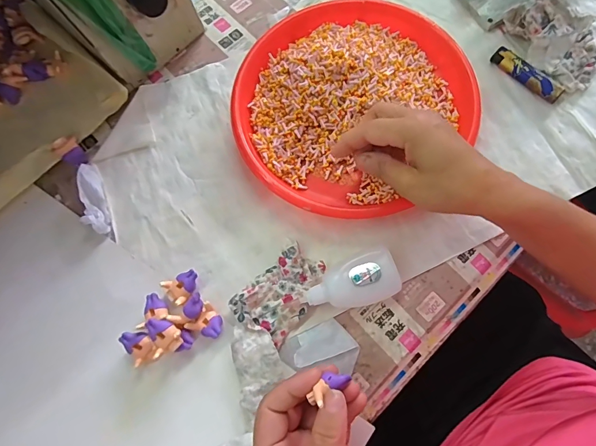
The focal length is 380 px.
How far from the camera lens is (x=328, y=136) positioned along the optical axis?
36.7cm

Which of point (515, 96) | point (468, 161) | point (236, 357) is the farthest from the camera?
point (515, 96)

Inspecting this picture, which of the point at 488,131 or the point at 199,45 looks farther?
the point at 199,45

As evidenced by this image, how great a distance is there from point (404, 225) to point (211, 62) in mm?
276

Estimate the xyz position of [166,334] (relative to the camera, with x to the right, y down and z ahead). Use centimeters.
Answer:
(-10.4, 9.0, 32.7)

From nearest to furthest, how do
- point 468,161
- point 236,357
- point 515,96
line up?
point 468,161 → point 236,357 → point 515,96

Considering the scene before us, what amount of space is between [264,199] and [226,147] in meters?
0.071

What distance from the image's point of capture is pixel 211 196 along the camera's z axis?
0.381m

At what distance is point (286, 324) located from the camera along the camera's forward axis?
1.100 feet

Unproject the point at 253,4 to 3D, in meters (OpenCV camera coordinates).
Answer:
(-0.050, -0.257, 0.435)

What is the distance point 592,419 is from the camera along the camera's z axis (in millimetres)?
278

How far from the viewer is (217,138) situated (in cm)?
39.8

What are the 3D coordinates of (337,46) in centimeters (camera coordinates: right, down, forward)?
(4.1, -17.6, 36.1)

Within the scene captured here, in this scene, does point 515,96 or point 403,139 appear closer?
point 403,139

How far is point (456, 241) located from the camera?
337 mm

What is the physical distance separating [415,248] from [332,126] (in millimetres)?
143

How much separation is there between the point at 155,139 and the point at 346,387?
301mm

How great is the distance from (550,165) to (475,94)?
0.102 metres

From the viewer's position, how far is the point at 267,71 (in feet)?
1.280

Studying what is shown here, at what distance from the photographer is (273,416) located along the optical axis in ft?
0.884

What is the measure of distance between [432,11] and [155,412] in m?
0.486

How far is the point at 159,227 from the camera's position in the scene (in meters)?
0.378
